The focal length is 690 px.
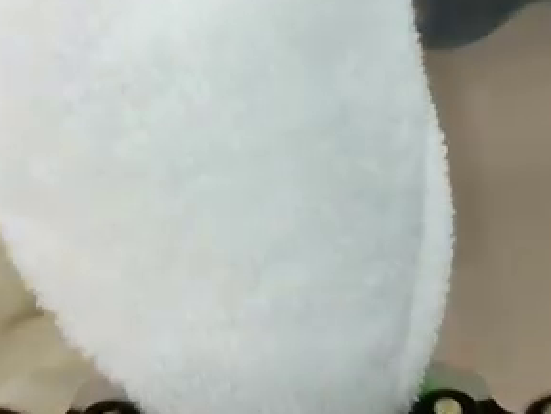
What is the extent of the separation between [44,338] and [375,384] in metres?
0.372

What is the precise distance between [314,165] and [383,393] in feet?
0.125

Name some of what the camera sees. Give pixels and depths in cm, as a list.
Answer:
- white towel (198,146): 8.4 cm

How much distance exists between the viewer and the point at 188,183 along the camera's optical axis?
0.086 m

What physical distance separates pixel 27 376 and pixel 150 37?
36.6 centimetres

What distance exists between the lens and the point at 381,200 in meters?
0.093

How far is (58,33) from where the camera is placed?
0.259 feet

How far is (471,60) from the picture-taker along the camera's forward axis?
34.6 centimetres

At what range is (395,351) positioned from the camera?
10.0 cm

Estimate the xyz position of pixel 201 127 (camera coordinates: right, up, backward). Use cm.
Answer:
(-0.9, 1.0, -8.3)

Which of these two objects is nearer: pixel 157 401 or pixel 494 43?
pixel 157 401

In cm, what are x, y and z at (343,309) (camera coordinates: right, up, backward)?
(0.9, -1.4, -9.5)

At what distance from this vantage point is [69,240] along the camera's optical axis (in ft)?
0.296

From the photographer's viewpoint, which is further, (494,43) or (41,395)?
(41,395)

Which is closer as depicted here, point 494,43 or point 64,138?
point 64,138

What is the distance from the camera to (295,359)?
0.096 m

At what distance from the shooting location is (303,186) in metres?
0.088
